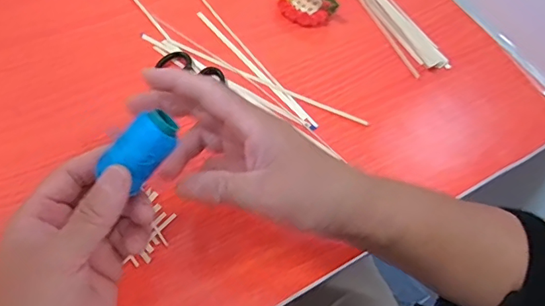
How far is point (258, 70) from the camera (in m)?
0.479
